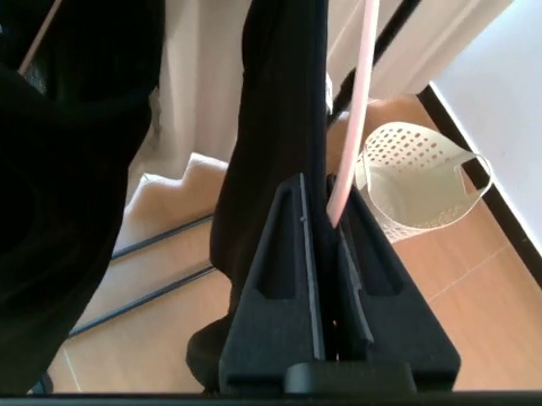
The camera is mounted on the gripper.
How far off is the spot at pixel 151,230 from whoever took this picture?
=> About 123 cm.
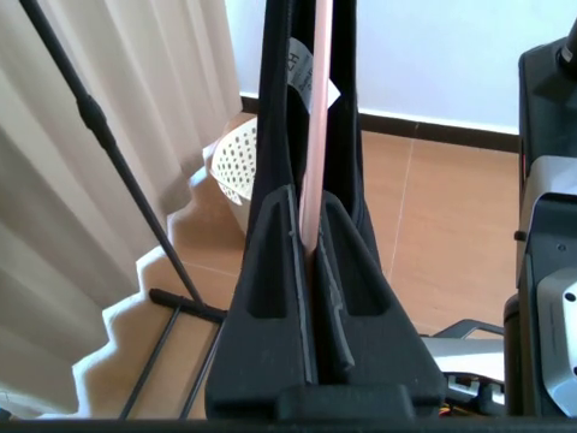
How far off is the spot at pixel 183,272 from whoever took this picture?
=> About 105 cm.
